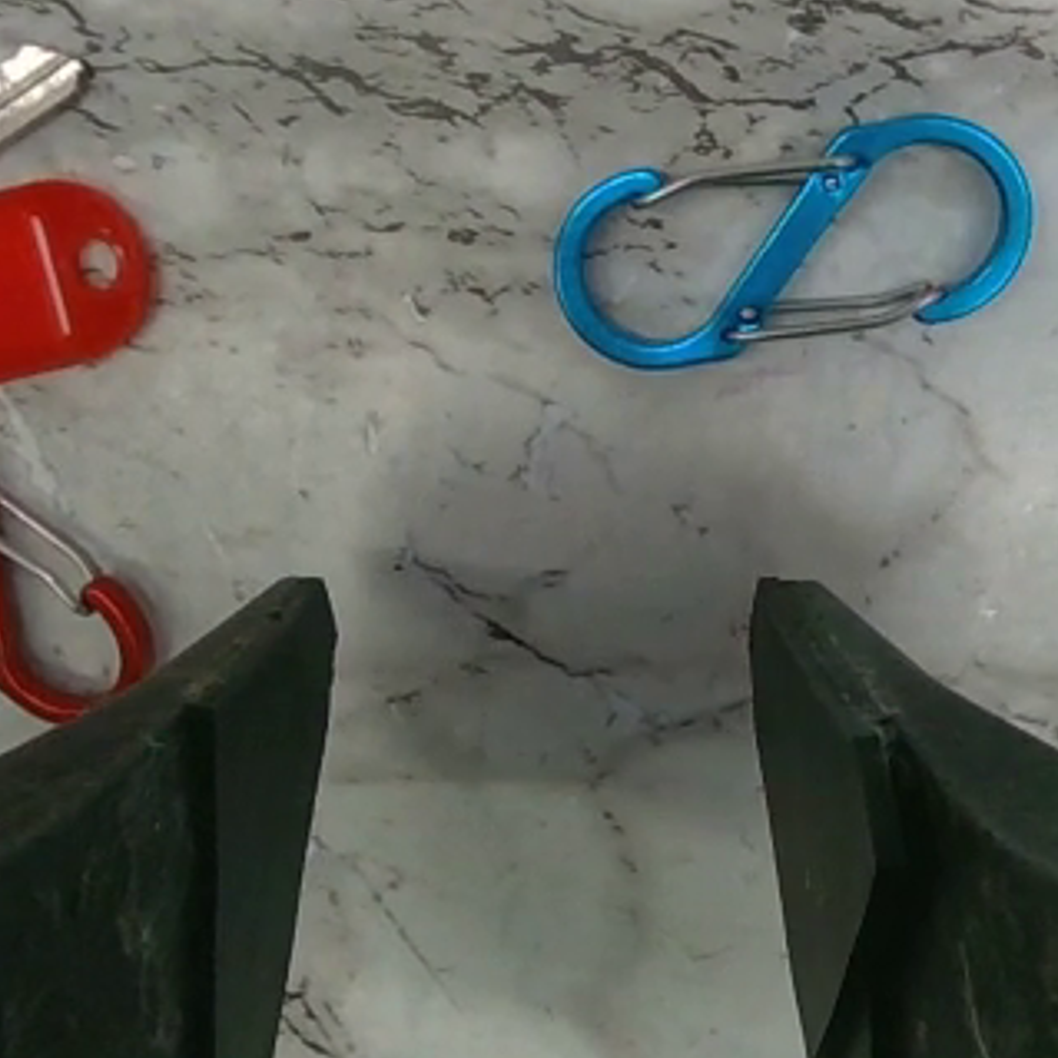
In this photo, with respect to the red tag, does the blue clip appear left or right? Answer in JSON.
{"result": "right"}
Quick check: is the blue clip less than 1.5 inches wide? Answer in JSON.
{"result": true}
